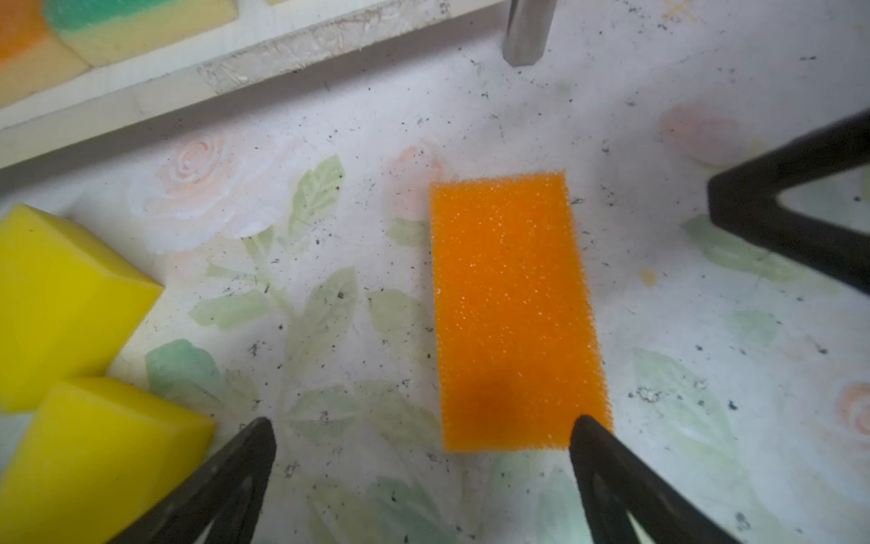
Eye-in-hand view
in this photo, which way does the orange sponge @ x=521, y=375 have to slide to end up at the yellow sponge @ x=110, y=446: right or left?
Left
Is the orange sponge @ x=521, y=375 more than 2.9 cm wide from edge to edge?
Yes
